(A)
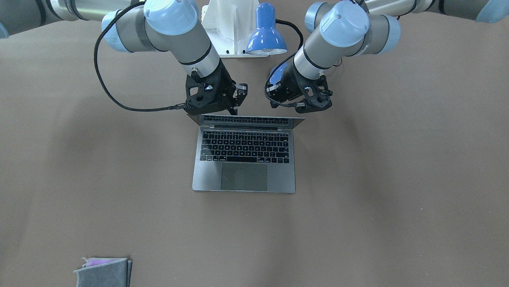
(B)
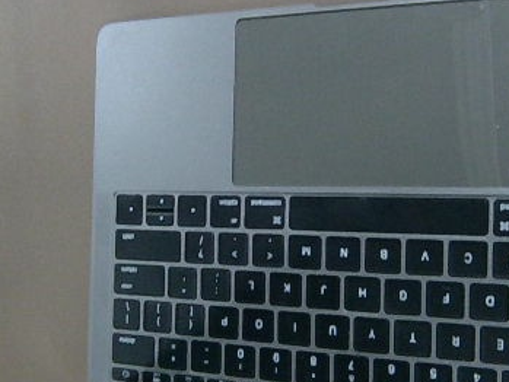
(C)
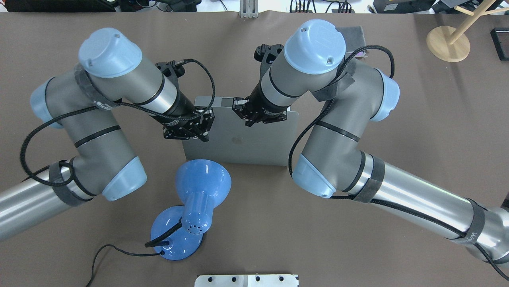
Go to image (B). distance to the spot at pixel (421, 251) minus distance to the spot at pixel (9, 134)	-9.7 centimeters
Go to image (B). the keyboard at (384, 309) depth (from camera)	31.6 centimeters
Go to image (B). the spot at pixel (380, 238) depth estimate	31.8 centimeters
